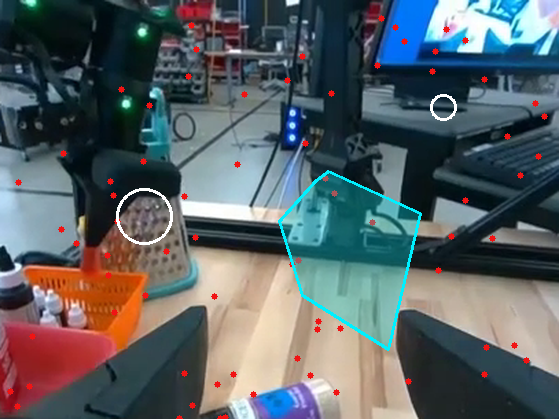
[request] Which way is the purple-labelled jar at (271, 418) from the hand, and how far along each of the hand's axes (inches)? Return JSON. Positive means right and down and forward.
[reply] {"right_in": -0.2, "down_in": 7.3, "forward_in": 7.1}
